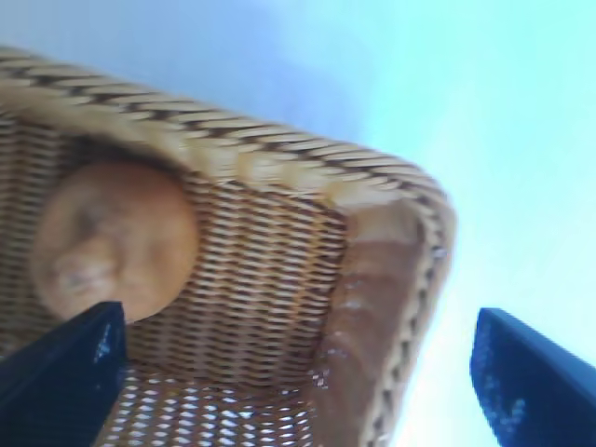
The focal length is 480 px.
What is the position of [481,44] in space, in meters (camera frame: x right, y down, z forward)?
(0.094, -0.092, 0.258)

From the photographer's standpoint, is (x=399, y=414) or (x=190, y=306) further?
(x=190, y=306)

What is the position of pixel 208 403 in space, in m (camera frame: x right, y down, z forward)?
(-0.057, 0.108, 0.271)

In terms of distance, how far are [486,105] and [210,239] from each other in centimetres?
17.2

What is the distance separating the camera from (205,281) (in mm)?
274

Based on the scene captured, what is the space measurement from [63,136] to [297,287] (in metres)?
0.155

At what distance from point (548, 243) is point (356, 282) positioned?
0.119m

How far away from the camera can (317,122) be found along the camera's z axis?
0.261m

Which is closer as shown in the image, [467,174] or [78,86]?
[78,86]

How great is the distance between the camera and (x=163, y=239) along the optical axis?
0.783 ft

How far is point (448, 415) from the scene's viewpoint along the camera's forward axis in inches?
12.03

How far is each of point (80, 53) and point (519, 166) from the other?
0.249 meters

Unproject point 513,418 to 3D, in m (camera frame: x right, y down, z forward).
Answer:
(0.044, 0.044, 0.102)

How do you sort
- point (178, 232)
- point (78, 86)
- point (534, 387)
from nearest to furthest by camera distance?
1. point (534, 387)
2. point (78, 86)
3. point (178, 232)

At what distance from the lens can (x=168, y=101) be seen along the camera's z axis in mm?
184

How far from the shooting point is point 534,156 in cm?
27.0

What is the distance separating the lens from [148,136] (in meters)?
0.218

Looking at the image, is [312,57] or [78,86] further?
[312,57]

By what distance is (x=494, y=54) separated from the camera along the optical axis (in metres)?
0.259

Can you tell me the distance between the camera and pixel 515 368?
101 mm

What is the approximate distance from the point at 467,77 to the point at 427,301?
0.135 m

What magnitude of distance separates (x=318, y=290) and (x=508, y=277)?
11.4 cm

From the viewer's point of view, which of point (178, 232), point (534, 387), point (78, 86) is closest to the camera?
point (534, 387)
